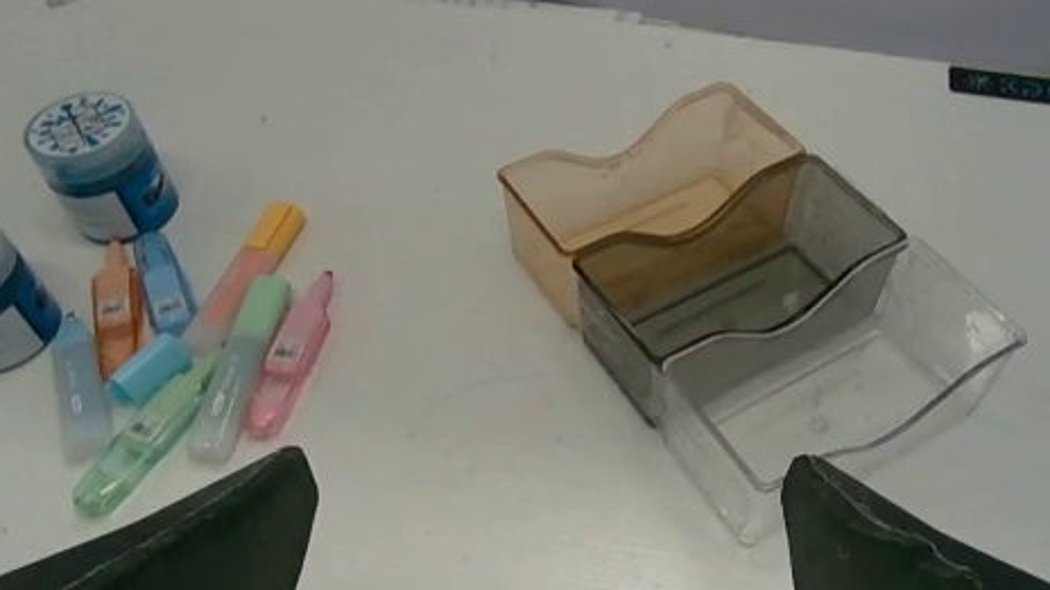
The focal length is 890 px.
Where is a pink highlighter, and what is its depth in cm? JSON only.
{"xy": [299, 340], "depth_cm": 49.6}
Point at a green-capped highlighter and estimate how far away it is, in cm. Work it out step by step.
Location: (168, 412)
Edges: (80, 512), (217, 358)
Span in the image = √((217 - 80)² + (512 - 358)²) = 206 px
Physical span ≈ 10.6 cm
Distance from the camera = focal length · physical span / span in the image = 890 · 10.6 / 206 = 45.8 cm
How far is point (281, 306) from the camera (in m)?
0.514
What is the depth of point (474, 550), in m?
0.431
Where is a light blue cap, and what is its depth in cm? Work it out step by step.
Location: (164, 356)
Edges: (115, 398), (182, 344)
Span in the image = √((182 - 115)² + (398 - 344)²) = 86 px
Physical span ≈ 4.5 cm
Distance from the camera = focal length · physical span / span in the image = 890 · 4.5 / 86 = 46.6 cm
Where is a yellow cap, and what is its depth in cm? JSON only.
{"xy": [283, 220], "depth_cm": 55.1}
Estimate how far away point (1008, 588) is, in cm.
9.0
